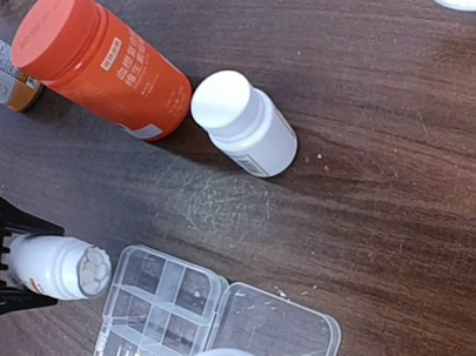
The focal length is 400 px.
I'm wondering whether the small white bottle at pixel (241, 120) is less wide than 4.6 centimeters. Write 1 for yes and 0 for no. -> 1
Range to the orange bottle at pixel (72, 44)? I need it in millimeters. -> Roughly 169 millimeters
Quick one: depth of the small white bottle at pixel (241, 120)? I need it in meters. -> Roughly 0.162 meters
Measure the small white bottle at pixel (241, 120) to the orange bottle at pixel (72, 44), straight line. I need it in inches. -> Roughly 3.5 inches
